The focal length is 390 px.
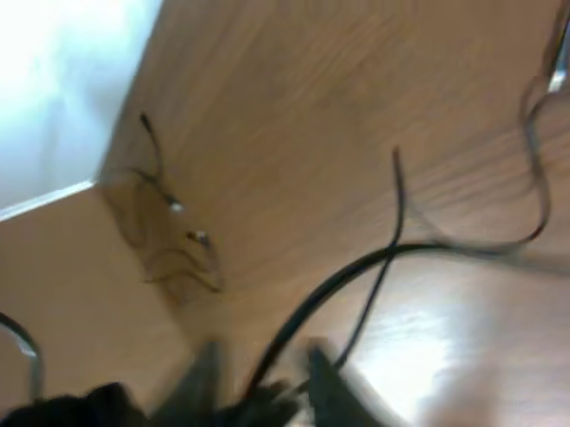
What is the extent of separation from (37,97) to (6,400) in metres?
0.629

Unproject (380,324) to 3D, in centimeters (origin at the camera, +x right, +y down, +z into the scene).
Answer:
(12.1, 14.1, 49.5)

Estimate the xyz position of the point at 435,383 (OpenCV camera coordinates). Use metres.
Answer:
(0.182, 0.207, 0.474)

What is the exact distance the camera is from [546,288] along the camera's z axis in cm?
34.3

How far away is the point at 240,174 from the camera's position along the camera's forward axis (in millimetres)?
564

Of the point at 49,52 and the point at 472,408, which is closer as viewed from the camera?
the point at 472,408

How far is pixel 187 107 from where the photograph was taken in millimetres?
587

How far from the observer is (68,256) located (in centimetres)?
90.8

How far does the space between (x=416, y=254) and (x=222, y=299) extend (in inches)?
17.62

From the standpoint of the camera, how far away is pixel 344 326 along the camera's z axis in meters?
0.542

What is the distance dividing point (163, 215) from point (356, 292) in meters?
0.458

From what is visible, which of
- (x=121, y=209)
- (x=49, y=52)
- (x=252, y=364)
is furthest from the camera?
(x=121, y=209)

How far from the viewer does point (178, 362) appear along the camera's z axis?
0.956m

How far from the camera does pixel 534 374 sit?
1.256 ft

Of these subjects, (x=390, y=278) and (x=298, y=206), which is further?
(x=298, y=206)

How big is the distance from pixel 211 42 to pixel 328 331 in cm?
43.5

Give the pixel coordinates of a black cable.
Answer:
(348, 272)

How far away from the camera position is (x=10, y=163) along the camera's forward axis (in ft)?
2.254
